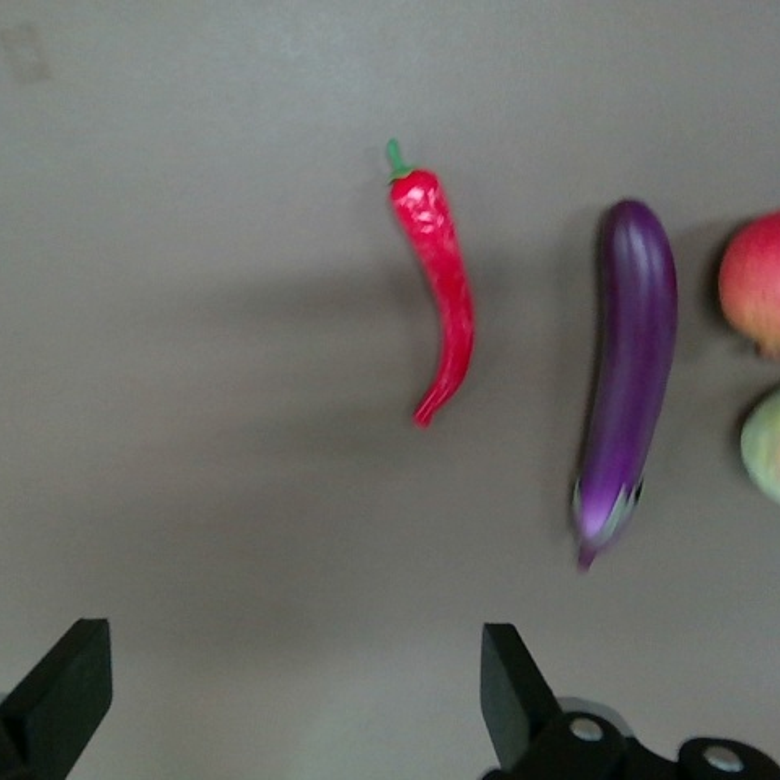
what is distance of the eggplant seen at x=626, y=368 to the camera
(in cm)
Along the camera's viewing axis, the eggplant seen at x=626, y=368 is 37.4 centimetres out.
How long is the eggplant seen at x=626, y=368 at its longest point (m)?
The estimate for the length of the eggplant seen at x=626, y=368 is 0.216 metres.
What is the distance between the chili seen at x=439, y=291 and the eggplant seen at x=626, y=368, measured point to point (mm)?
distance from the chili seen at x=439, y=291 to the eggplant seen at x=626, y=368 is roughly 121 millimetres
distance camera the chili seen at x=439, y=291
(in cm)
The z-distance from the camera to the chili seen at x=439, y=291 is 37.6 centimetres.
